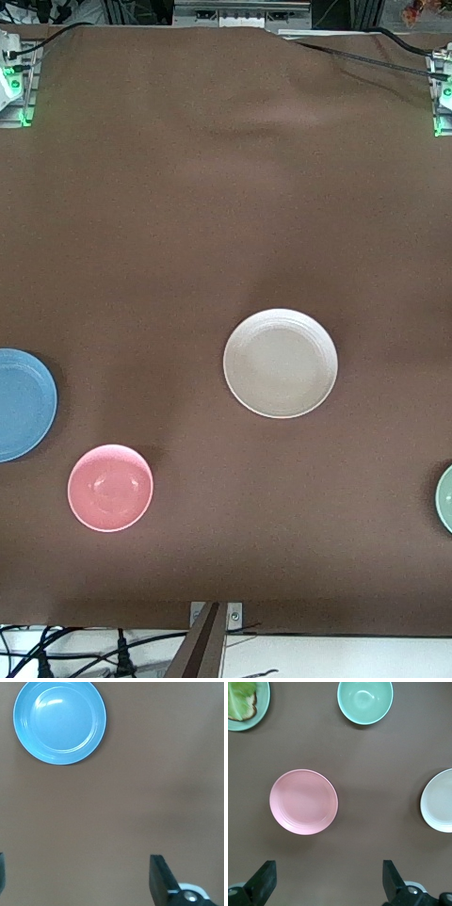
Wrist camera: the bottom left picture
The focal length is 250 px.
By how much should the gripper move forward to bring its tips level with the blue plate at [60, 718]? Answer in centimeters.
Something like 39.6 centimeters.

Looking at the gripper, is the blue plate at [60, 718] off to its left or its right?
It's left for the blue plate at [60, 718].

